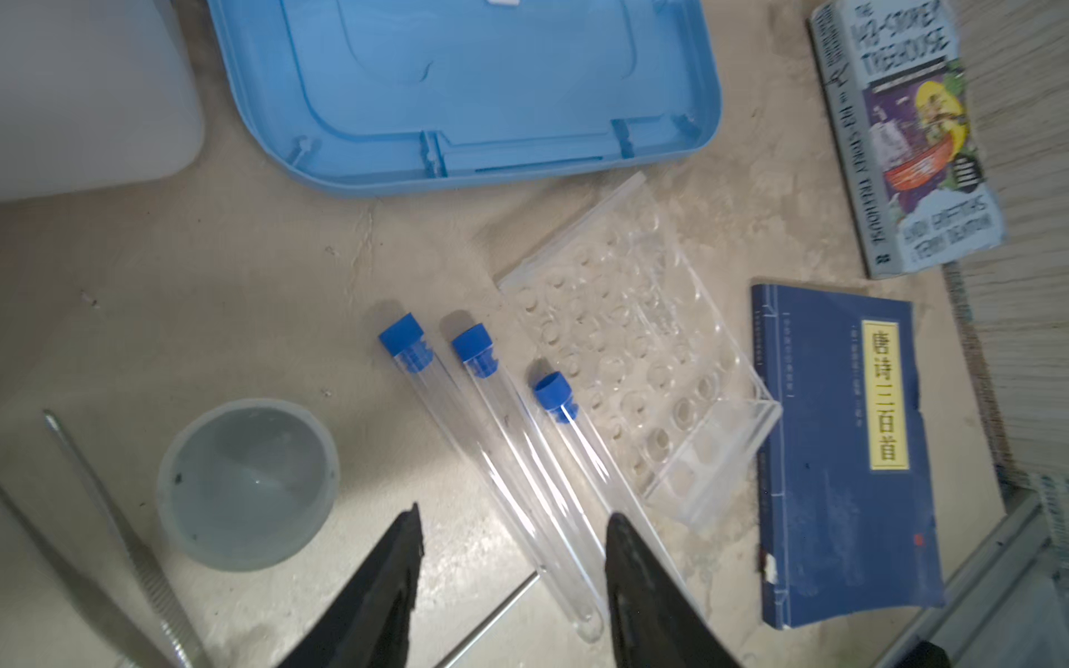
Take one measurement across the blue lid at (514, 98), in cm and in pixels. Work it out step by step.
Physical size ~ 24.5 cm
Opposite edges: (234, 98), (720, 98)
Apparent size = 720 - 234 = 486 px
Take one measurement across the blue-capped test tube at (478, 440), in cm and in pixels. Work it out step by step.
Physical size ~ 16.6 cm
Opposite edges: (398, 321), (603, 625)
Apparent size = sqrt((603 - 398)**2 + (625 - 321)**2) = 367 px
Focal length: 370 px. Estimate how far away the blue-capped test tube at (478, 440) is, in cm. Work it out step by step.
Distance from the camera = focal length * physical size / apparent size = 370 * 16.6 / 367 = 16.7 cm
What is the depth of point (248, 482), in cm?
13.2
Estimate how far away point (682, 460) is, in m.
0.202
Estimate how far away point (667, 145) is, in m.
0.218
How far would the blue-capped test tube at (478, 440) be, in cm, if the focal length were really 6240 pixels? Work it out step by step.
Distance from the camera = focal length * physical size / apparent size = 6240 * 16.6 / 367 = 282.2 cm
